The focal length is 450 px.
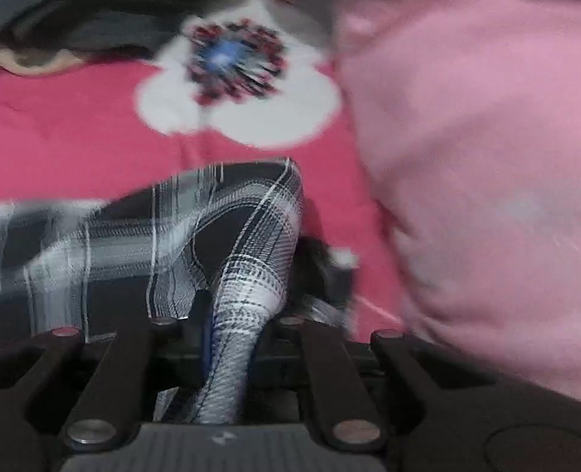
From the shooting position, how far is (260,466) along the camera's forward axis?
55mm

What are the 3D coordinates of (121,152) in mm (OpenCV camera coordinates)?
(-113, -56, 285)

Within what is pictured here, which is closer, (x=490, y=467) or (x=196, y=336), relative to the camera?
(x=490, y=467)

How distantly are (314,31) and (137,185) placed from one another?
0.633ft

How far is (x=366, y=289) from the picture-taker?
22.0 cm

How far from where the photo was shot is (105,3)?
1.066ft

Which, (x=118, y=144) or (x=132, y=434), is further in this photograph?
(x=118, y=144)

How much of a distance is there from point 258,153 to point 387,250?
0.102m

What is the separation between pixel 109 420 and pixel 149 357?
0.82 inches

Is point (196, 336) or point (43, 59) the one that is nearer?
point (196, 336)

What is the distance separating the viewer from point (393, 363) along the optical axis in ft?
0.267

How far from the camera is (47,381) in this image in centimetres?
6.7

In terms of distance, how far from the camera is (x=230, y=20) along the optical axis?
1.171 feet

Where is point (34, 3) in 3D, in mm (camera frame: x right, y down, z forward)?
(-212, -197, 299)

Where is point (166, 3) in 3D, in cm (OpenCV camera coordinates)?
(-10.4, -20.2, 34.2)

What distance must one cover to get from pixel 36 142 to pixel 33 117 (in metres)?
0.032

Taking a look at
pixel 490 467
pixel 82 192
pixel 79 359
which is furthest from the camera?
pixel 82 192

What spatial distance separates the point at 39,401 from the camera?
63 millimetres

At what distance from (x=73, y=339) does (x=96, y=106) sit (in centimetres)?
28.0

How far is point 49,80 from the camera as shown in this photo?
1.097 feet

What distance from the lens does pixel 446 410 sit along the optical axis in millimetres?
66

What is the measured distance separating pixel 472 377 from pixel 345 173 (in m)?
0.196

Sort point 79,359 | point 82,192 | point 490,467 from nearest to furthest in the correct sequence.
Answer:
point 490,467
point 79,359
point 82,192
